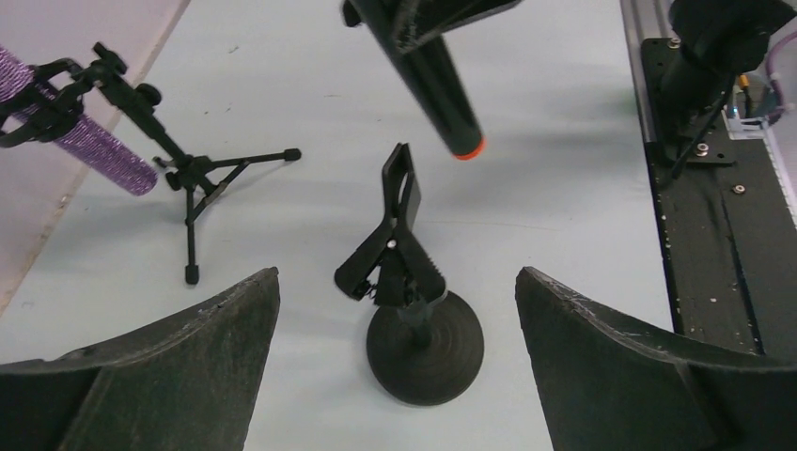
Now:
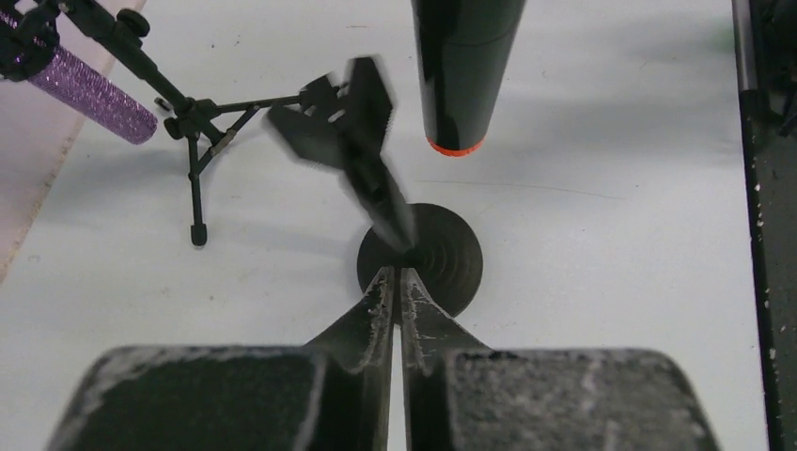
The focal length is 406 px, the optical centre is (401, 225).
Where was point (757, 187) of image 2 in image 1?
[664, 217]
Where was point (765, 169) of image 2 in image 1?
[668, 203]
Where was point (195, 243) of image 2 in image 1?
[188, 282]
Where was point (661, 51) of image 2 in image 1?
[581, 112]
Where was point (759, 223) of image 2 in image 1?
[667, 245]
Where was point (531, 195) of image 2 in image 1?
[484, 230]
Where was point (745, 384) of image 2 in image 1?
hidden
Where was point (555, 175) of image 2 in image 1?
[504, 212]
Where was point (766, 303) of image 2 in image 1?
[678, 310]
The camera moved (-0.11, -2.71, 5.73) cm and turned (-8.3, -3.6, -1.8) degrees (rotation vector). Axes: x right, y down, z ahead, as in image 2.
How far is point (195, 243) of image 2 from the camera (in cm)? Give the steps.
Same point in image 1: (188, 282)
Lens distortion: small
With the camera's turn undone = (188, 282) rotated by (8.3, 3.6, 1.8) degrees = (220, 216)
Parallax in y = 216 - 243 = -27 px
Pixels from centre = 216 - 225 = -9 px
Depth = (focal length * move down - pixels from centre * move ahead) / parallax = (406 * (-2.71) - (-9) * 5.73) / (-27) = (-1100.26 - (-51.57)) / (-27) = -1048.69 / (-27) = 38.8 cm
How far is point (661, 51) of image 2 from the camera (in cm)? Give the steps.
Same point in image 1: (581, 112)
Lens distortion: small
With the camera's turn undone = (581, 112) rotated by (8.3, 3.6, 1.8) degrees = (628, 47)
Parallax in x = 628 - 661 = -33 px
Pixels from centre = 628 - 401 = 227 px
Depth = (focal length * move right - pixels from centre * move ahead) / parallax = (406 * (-0.11) - 227 * 5.73) / (-33) = (-44.66 - 1300.71) / (-33) = -1345.37 / (-33) = 40.8 cm
